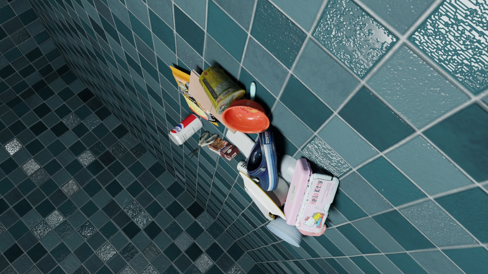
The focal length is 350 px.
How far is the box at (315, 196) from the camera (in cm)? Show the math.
Opposite edges: (322, 173), (303, 234)
Real span parallel to the image plane ≈ 18.0 cm
Apparent span = √((322 − 303)² + (234 − 173)²) = 64 px
Distance = focal length × real span / apparent span = 350 × 18.0 / 64 = 98.4 cm
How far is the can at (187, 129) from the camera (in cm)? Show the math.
Opposite edges: (172, 140), (199, 118)
Real span parallel to the image plane ≈ 14.2 cm
Apparent span = √((199 − 172)² + (140 − 118)²) = 35 px
Distance = focal length × real span / apparent span = 350 × 14.2 / 35 = 142.0 cm
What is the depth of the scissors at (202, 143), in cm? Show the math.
Opposite edges: (187, 156), (214, 134)
Real span parallel to the image plane ≈ 13.9 cm
Apparent span = √((214 − 187)² + (156 − 134)²) = 35 px
Distance = focal length × real span / apparent span = 350 × 13.9 / 35 = 139.0 cm
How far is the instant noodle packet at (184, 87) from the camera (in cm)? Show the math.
Opposite edges: (169, 65), (218, 126)
Real span parallel to the image plane ≈ 27.3 cm
Apparent span = √((218 − 169)² + (126 − 65)²) = 78 px
Distance = focal length × real span / apparent span = 350 × 27.3 / 78 = 122.5 cm
